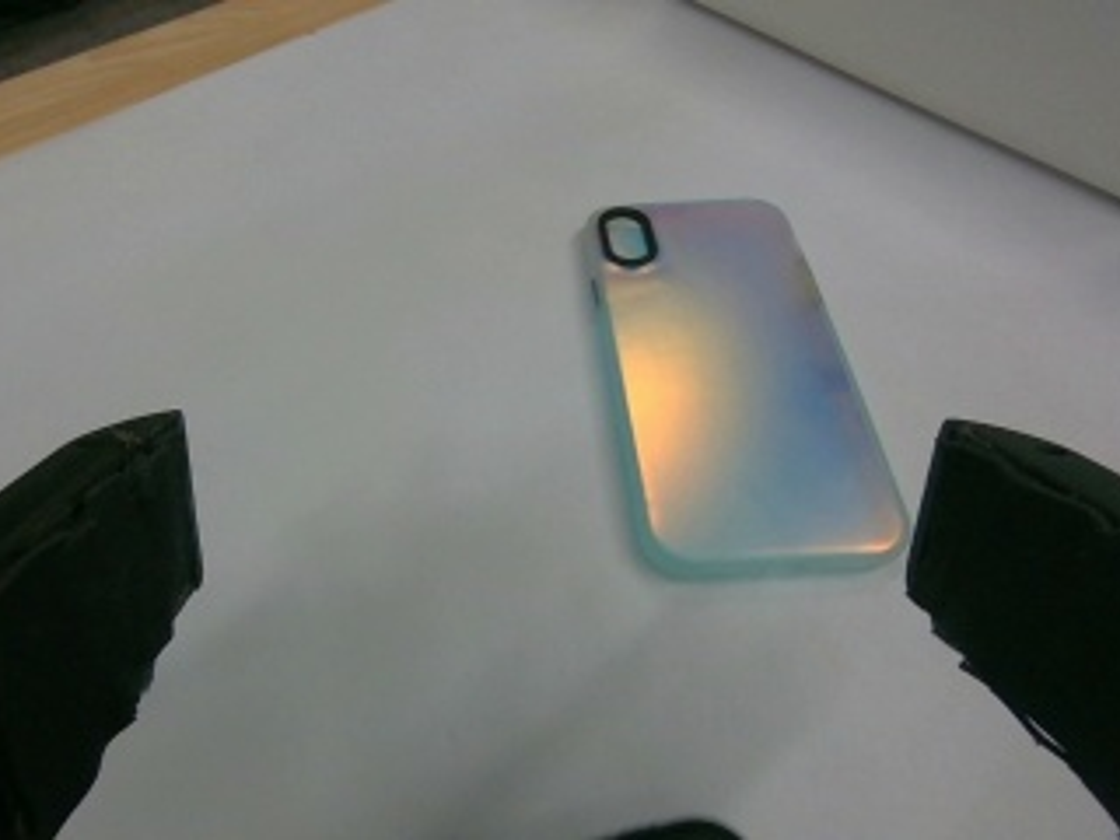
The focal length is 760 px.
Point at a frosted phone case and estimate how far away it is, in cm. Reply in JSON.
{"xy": [764, 498], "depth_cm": 22.0}
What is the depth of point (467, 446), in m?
0.231
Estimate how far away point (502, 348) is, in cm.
25.4
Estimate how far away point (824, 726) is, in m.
0.184
